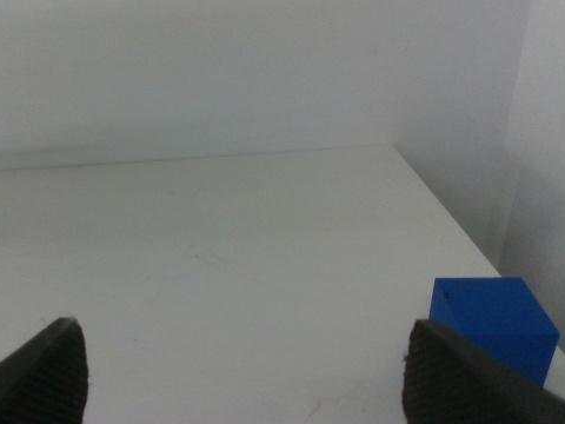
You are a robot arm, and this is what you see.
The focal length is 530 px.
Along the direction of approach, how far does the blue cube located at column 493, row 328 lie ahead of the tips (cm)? About 14.2 centimeters.
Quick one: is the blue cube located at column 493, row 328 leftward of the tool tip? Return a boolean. false
